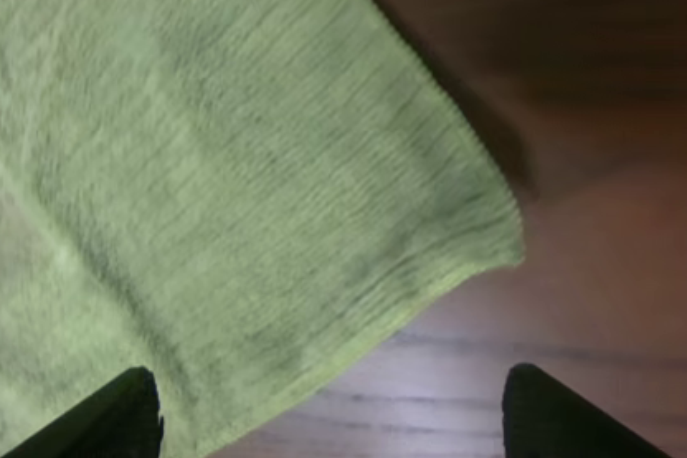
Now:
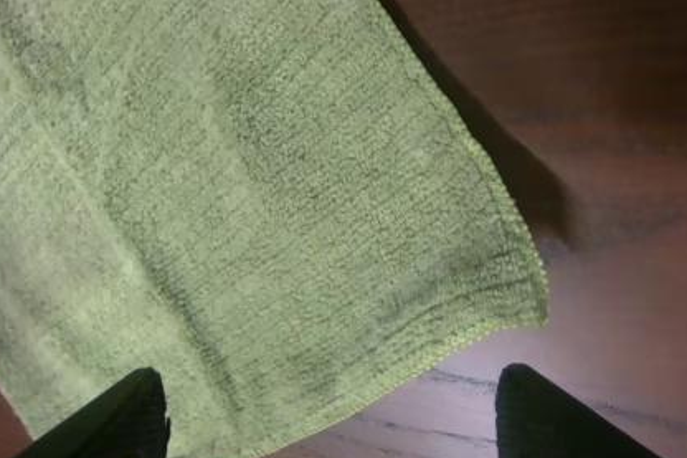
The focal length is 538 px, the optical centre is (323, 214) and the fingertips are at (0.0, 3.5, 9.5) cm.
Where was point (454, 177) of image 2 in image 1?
[420, 129]
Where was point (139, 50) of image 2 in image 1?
[72, 13]
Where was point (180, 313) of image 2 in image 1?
[124, 300]
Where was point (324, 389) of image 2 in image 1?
[289, 364]
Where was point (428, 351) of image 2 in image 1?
[404, 304]
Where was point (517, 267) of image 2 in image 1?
[492, 207]
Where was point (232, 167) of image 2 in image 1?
[181, 136]
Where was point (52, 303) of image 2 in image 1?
out of view
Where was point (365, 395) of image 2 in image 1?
[336, 364]
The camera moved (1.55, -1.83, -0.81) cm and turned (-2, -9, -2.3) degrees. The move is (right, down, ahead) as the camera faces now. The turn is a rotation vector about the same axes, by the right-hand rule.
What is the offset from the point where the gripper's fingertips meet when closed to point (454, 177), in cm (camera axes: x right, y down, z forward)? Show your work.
In image 1: (420, 129)
Lens distortion: small
Corrected for the turn = (420, 129) rotated by (2, 9, 2.3) degrees = (515, 111)
Parallax in y = 111 − 177 = -66 px
Pixels from centre = 111 − 214 = -103 px
Depth = (focal length × move down − pixels from centre × move ahead) ÷ parallax = (538 × (-1.83) − (-103) × (-0.81)) ÷ (-66) = (-984.54 − 83.43) ÷ (-66) = -1067.97 ÷ (-66) = 16.2 cm
Right of the camera = (x − centre x) × depth ÷ focal length = (454 − 323) × 16.2 ÷ 538 = 3.9 cm
Down from the camera = (y − centre y) × depth ÷ focal length = (177 − 214) × 16.2 ÷ 538 = -1.1 cm
From the fingertips = (right, down, depth) − fingertips = (3.9, -1.1, 16.2) − (0.0, 3.5, 9.5) = (3.9, -4.6, 6.7) cm
If I closed now, would that point be between the fingertips? no
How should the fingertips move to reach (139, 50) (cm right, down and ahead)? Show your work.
In image 1: (72, 13)
Lens distortion: small
Corrected for the turn = (72, 13) rotated by (2, 9, 2.3) degrees = (174, -4)
Parallax in y = -4 − 50 = -54 px
Pixels from centre = -4 − 214 = -218 px
Depth = (focal length × move down − pixels from centre × move ahead) ÷ parallax = (538 × (-1.83) − (-218) × (-0.81)) ÷ (-54) = (-984.54 − 176.58) ÷ (-54) = -1161.12 ÷ (-54) = 21.5 cm
Right of the camera = (x − centre x) × depth ÷ focal length = (139 − 323) × 21.5 ÷ 538 = -7.4 cm
Down from the camera = (y − centre y) × depth ÷ focal length = (50 − 214) × 21.5 ÷ 538 = -6.6 cm
From the fingertips = (right, down, depth) − fingertips = (-7.4, -6.6, 21.5) − (0.0, 3.5, 9.5) = (-7.4, -10.1, 12.0) cm
If I closed now, would that point be between the fingertips? no
